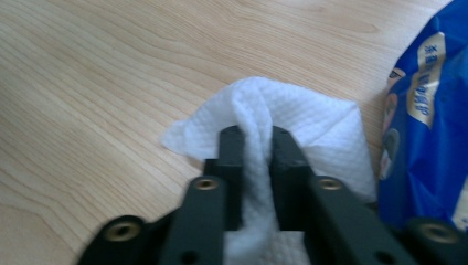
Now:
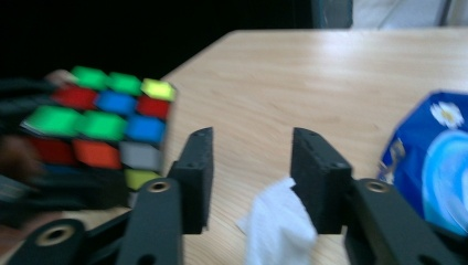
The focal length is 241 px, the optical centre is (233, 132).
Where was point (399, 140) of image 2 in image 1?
[438, 33]
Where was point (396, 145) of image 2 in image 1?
[433, 40]
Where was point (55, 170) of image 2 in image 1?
out of view
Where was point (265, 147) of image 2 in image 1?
[210, 33]
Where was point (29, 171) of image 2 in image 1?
out of view
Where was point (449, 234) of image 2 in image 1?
on the gripper
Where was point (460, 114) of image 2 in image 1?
out of view
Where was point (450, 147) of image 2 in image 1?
out of view
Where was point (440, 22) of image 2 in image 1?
out of view
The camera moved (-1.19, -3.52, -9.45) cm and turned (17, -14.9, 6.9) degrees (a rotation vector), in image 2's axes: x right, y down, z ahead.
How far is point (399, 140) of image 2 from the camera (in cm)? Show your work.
Match in image 1: (438, 33)
Lens distortion: small
With the camera's turn undone = (438, 33) rotated by (-17, 14.9, -6.9) degrees = (533, 61)
Parallax in x = 533 − 399 = 134 px
Pixels from centre = 533 − 233 = 300 px
Depth = (focal length × move right − pixels from centre × move ahead) / parallax = (241 × (-1.19) − 300 × (-9.45)) / 134 = (-286.79 − (-2835)) / 134 = 2548.21 / 134 = 19.0 cm
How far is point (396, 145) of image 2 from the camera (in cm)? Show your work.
Match in image 1: (433, 40)
Lens distortion: small
With the camera's turn undone = (433, 40) rotated by (-17, 14.9, -6.9) degrees = (529, 70)
Parallax in x = 529 − 396 = 133 px
Pixels from centre = 529 − 233 = 296 px
Depth = (focal length × move right − pixels from centre × move ahead) / parallax = (241 × (-1.19) − 296 × (-9.45)) / 133 = (-286.79 − (-2797.2)) / 133 = 2510.41 / 133 = 18.9 cm
